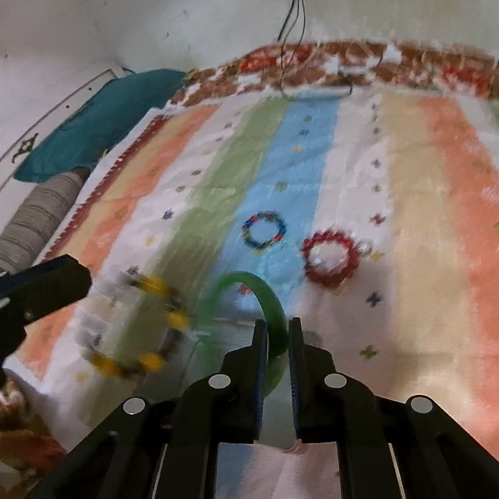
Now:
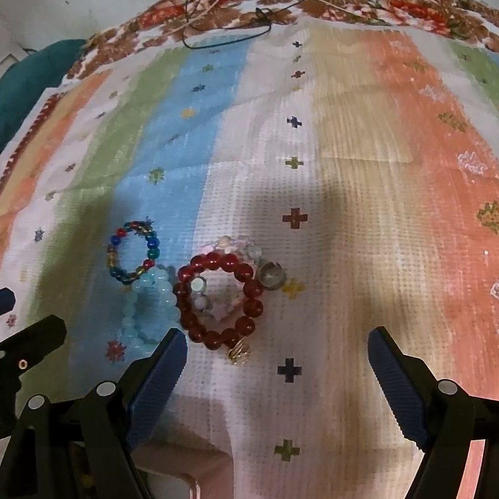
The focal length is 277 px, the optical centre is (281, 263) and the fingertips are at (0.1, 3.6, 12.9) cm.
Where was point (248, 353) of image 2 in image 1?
[347, 289]
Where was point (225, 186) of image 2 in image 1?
[333, 198]
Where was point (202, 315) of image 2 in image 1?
[318, 267]
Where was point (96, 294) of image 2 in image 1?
[231, 255]
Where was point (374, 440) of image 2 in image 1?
[426, 348]
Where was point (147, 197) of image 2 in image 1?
[274, 199]
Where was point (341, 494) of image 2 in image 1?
[406, 382]
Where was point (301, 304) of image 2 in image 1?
[381, 264]
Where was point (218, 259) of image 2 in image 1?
[331, 236]
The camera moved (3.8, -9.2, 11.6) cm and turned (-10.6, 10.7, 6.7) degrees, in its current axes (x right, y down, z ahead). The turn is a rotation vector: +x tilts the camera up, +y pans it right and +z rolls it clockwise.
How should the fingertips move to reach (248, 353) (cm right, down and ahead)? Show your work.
Match in image 1: (347, 289)
Lens distortion: small
Without the rotation = (347, 289) rotated by (10.6, -10.7, -6.7) degrees = (294, 233)
Shift in y = 233 - 353 = -120 px
Pixels from centre = 233 - 263 = -30 px
Depth = (focal length * move down - pixels from centre * move ahead) / shift = (277 * (-9.2) - (-30) * 11.6) / (-120) = (-2548.4 - (-348)) / (-120) = -2200.4 / (-120) = 18.3 cm
Right of the camera: about -2.3 cm
Down from the camera: about 6.2 cm
Offset = (right, down, depth) - fingertips = (-2.3, 6.2, 18.3) - (0.1, 3.6, 12.9) = (-2.4, 2.6, 5.4) cm
Would the fingertips close on that exact spot? no
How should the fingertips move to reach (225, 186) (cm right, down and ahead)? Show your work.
Match in image 1: (333, 198)
Lens distortion: small
Without the rotation = (333, 198) rotated by (10.6, -10.7, -6.7) degrees = (271, 139)
Shift in y = 139 - 186 = -47 px
Pixels from centre = 139 - 263 = -124 px
Depth = (focal length * move down - pixels from centre * move ahead) / shift = (277 * (-9.2) - (-124) * 11.6) / (-47) = (-2548.4 - (-1438.4)) / (-47) = -1110 / (-47) = 23.6 cm
Right of the camera: about -5.0 cm
Down from the camera: about -6.8 cm
Offset = (right, down, depth) - fingertips = (-5.0, -6.8, 23.6) - (0.1, 3.6, 12.9) = (-5.1, -10.4, 10.7) cm
Would the fingertips close on that exact spot? no
